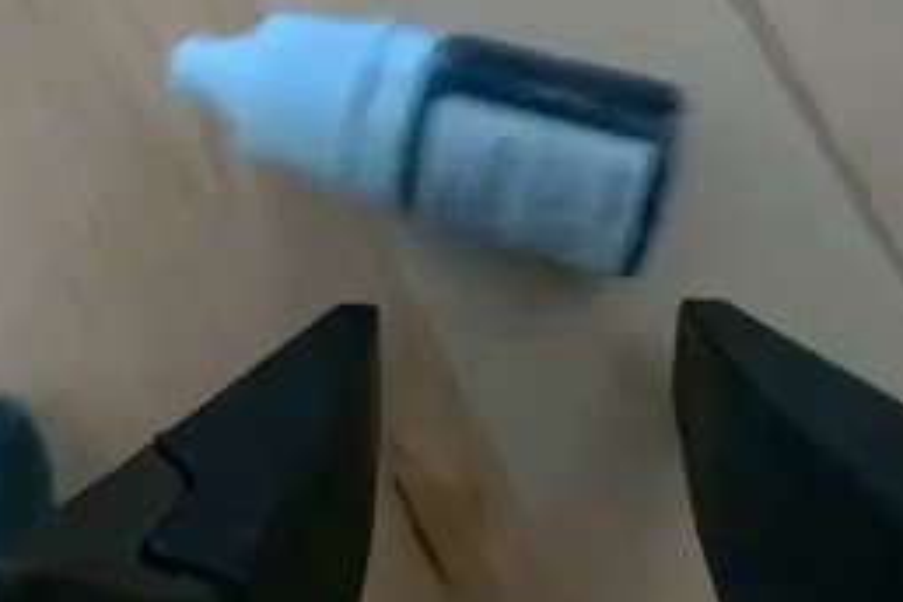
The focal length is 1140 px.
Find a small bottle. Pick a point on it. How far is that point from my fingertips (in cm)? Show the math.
Where the fingertips would meet: pixel (535, 360), depth ≈ 11.0 cm
Small bottle: pixel (505, 138), depth ≈ 10.1 cm
Forward = object depth − fingertip depth = 10.1 − 11.0 = -0.9 cm
Right of the fingertips ≈ -0.3 cm
Down from the fingertips ≈ -2.1 cm
Distance = √(forward² + right² + down²) = √((-0.9)² + (-0.3)² + (-2.1)²) = 2.3 cm
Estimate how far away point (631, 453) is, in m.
0.112
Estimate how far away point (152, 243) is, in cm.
11.9
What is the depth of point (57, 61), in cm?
12.4
